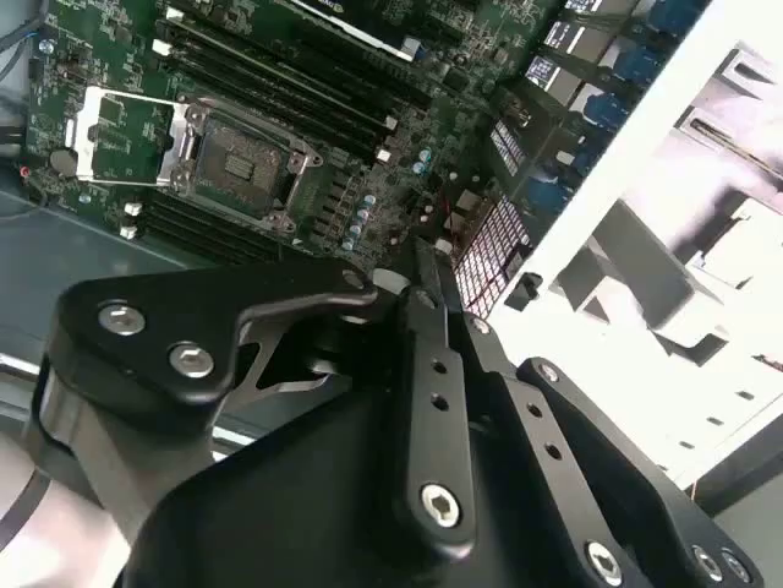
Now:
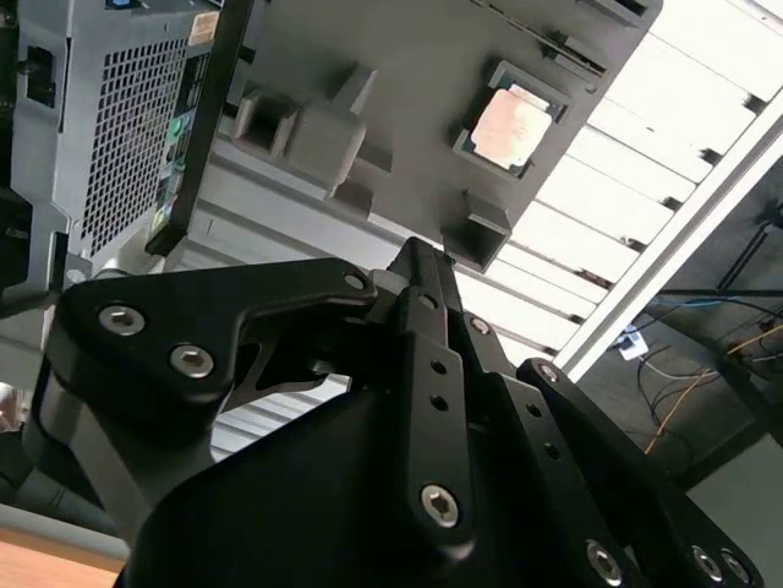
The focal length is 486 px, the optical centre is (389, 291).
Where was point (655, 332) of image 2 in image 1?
hidden
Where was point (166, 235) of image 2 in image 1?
hidden
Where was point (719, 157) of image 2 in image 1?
out of view
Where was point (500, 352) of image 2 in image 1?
on the gripper
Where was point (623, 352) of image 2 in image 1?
hidden
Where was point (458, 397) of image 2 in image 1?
on the gripper
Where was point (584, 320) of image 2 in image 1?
[755, 397]
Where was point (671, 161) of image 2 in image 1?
out of view
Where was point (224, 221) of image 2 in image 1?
hidden
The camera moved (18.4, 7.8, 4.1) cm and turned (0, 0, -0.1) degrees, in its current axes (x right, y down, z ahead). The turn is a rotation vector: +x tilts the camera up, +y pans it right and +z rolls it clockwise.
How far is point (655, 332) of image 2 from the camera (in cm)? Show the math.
Same point in image 1: hidden, so can't triangulate
Depth by eye ≈ 137.6 cm
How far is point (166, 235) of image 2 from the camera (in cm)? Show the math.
Same point in image 1: hidden, so can't triangulate
Depth by eye ≈ 35.7 cm
